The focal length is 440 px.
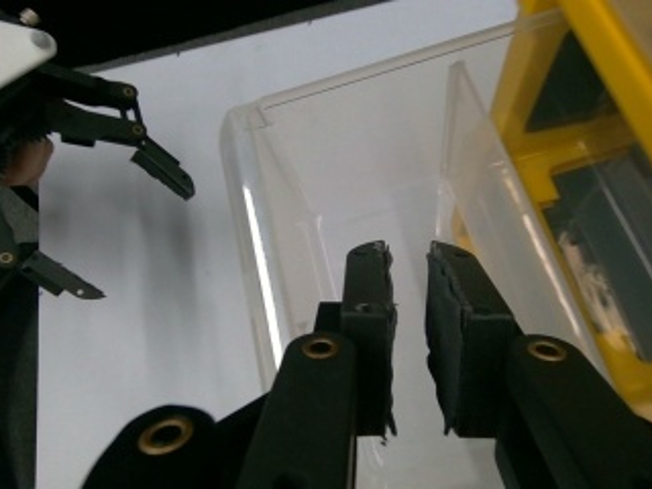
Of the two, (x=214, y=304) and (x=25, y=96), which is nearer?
(x=25, y=96)

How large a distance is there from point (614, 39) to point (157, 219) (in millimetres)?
337

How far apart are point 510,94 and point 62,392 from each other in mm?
339

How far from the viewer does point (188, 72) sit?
0.429 metres

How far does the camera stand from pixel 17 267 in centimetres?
23.3

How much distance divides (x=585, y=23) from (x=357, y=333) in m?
0.113

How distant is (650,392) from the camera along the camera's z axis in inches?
6.29

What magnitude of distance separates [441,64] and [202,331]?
0.821ft

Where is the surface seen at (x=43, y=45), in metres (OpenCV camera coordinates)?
(-0.121, -0.086, 0.201)

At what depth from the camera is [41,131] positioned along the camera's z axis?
252 mm

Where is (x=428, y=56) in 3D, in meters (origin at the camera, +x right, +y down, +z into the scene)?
(0.037, -0.068, 0.156)

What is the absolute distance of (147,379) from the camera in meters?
0.321

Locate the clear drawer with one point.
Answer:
(359,194)

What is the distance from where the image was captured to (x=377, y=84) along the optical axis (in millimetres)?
162

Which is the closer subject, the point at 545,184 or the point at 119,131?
the point at 545,184

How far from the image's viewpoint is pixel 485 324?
6.9 centimetres

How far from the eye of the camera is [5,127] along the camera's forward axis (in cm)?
23.3

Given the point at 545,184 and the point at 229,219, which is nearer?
the point at 545,184
